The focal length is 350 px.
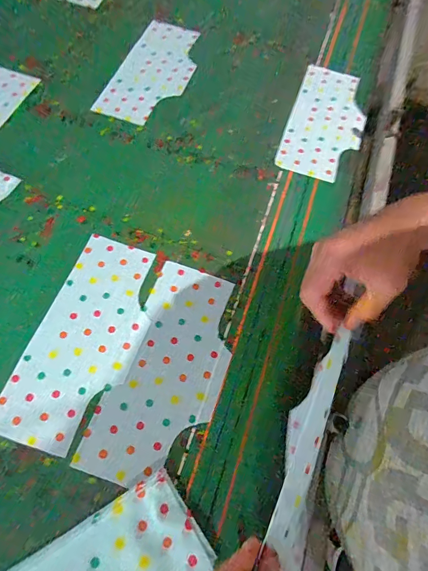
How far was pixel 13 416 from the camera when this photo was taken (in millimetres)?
425

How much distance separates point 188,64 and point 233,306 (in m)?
0.538

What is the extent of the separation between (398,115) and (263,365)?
51.0cm

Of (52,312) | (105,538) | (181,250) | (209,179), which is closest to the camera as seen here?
(105,538)

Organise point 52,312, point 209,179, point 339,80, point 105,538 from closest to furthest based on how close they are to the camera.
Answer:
point 105,538, point 52,312, point 209,179, point 339,80

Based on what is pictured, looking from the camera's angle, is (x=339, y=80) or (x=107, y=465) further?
(x=339, y=80)

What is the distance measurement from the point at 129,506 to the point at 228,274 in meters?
0.316

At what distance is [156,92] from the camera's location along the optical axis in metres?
0.689

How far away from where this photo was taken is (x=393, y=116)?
626 millimetres

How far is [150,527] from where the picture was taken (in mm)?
379

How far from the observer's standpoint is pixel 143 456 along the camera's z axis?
41.5 centimetres

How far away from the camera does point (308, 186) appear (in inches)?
23.72

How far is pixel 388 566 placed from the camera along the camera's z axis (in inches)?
10.36

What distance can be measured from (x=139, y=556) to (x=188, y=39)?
92.9cm

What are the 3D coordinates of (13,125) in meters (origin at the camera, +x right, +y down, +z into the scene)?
(-0.366, -0.291, 0.639)

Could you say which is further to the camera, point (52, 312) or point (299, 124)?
point (299, 124)

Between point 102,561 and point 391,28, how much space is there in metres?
1.113

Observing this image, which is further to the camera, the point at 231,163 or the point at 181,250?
the point at 231,163

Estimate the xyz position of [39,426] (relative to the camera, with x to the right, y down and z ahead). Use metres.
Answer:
(-0.210, 0.170, 0.423)

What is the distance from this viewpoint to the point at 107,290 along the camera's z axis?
50.4 cm

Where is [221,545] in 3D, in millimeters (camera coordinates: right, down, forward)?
(8, 279, 378)

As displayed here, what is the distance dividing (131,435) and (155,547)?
0.116 metres

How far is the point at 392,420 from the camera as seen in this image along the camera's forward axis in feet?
1.002
